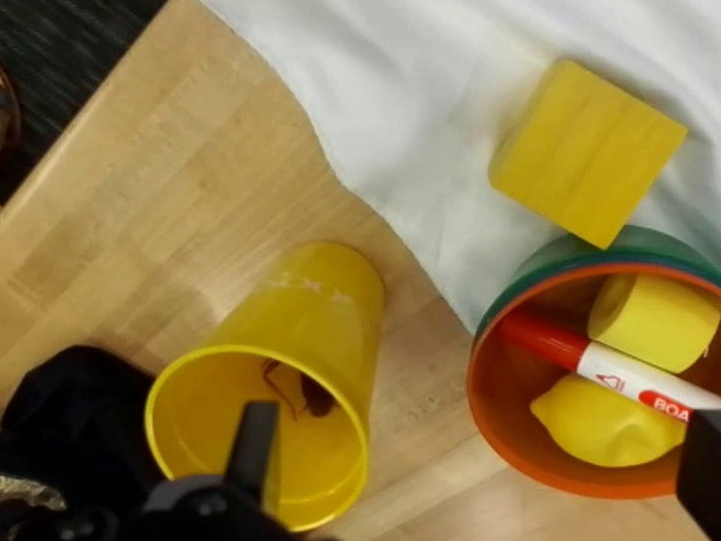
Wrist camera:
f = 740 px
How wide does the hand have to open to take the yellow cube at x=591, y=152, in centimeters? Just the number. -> 5.3
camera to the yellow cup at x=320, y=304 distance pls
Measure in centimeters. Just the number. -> 29.8
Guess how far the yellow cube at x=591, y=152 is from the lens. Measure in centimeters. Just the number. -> 26.4
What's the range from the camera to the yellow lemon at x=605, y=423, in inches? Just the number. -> 12.3
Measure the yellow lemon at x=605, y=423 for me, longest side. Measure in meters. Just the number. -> 0.059
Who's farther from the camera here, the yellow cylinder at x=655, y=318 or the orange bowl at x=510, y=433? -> orange bowl
